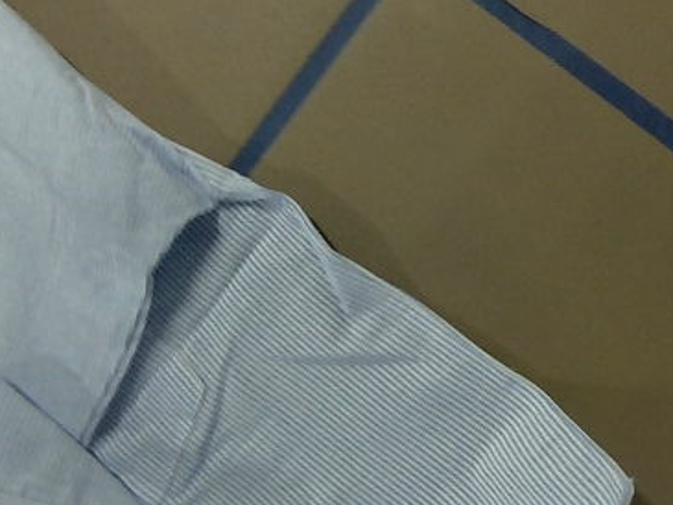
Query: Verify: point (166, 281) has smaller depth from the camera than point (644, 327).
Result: no
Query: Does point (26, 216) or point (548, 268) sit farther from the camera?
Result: point (26, 216)
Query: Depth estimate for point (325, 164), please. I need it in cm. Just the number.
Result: 36.4
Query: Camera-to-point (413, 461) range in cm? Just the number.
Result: 34.4
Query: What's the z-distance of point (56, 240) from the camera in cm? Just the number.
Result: 38.6
